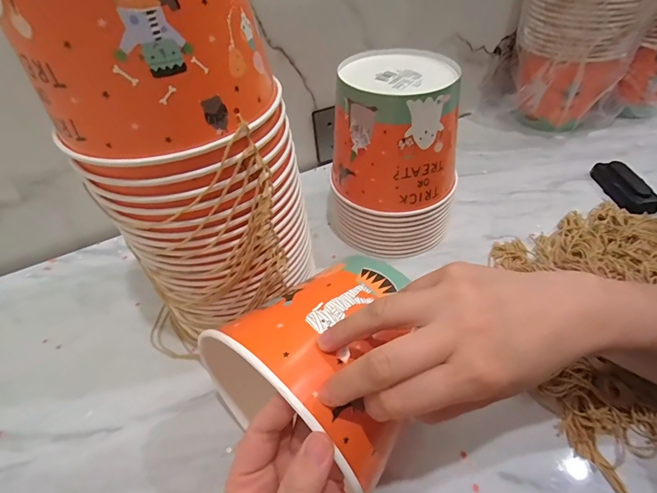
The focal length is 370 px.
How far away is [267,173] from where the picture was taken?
11.36 inches

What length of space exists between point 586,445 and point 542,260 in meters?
0.211

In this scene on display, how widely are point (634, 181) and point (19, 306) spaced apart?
32.46 inches

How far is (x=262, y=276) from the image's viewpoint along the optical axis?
341mm

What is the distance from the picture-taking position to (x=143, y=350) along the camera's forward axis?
16.60 inches

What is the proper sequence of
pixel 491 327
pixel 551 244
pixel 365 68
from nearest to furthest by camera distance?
pixel 491 327
pixel 365 68
pixel 551 244

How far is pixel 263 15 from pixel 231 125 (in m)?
0.303

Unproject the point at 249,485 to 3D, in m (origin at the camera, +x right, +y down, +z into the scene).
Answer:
(-0.045, 0.140, 0.223)

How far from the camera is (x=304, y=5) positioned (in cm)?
48.6

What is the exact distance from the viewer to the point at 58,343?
0.438m

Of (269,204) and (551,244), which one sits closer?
(269,204)

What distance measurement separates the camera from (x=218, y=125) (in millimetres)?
248

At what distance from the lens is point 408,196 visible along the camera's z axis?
0.417 meters

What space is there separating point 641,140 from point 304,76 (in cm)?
59.0

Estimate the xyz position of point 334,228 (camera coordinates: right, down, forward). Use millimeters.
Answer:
(11, -26, 530)

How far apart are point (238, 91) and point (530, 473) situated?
377 millimetres

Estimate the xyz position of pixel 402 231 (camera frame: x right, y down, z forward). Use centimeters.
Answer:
(9.2, -1.8, 45.1)

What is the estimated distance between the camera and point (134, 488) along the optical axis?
0.329 m

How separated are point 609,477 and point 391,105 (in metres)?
0.377

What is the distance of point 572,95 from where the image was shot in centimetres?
59.6

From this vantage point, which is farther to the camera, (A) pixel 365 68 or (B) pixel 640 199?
(B) pixel 640 199

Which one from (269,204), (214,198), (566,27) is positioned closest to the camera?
(214,198)

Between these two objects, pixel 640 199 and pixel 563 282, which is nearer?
pixel 563 282
